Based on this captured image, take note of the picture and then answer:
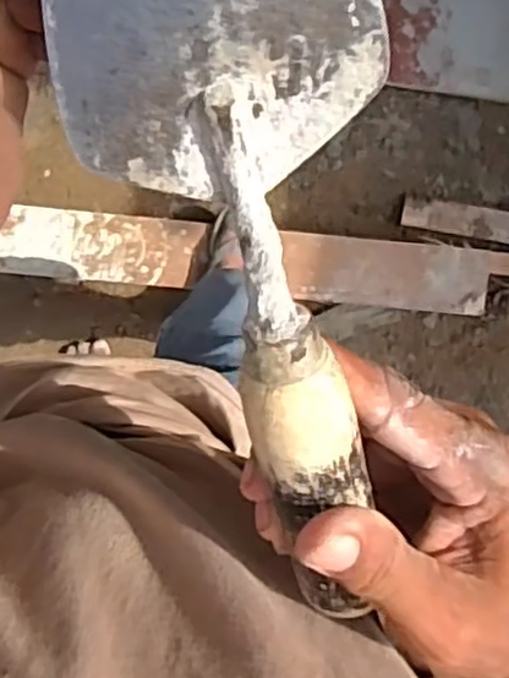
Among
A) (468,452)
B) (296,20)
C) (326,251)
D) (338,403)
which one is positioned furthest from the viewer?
(326,251)

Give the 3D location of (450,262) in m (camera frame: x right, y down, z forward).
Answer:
(0.323, -0.132, 1.386)

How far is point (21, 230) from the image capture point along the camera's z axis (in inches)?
48.44

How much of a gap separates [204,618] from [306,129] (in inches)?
6.93

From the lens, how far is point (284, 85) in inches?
8.56

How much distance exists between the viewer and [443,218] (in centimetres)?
142.2

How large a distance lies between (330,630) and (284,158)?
0.593 ft

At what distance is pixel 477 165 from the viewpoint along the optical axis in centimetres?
145.3

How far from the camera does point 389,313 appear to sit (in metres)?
1.432

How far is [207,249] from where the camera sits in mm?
1290

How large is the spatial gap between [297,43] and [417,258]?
1195mm

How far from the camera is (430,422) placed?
26.6 centimetres

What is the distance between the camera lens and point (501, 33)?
56.29 inches

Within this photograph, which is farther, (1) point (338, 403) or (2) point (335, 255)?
(2) point (335, 255)

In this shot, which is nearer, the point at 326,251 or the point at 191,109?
the point at 191,109

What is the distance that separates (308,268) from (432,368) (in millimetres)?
315

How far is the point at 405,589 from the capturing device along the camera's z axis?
0.860ft

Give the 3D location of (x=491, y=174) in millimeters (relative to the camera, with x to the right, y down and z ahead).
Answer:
(409, -293, 1456)

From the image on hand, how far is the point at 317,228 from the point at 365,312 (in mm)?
169

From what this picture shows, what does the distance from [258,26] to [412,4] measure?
1261mm

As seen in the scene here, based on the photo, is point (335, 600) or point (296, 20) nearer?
point (296, 20)

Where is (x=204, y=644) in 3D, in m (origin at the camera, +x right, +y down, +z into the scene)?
(-0.018, 0.106, 0.280)

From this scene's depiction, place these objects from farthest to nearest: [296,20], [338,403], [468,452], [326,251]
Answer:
1. [326,251]
2. [468,452]
3. [338,403]
4. [296,20]
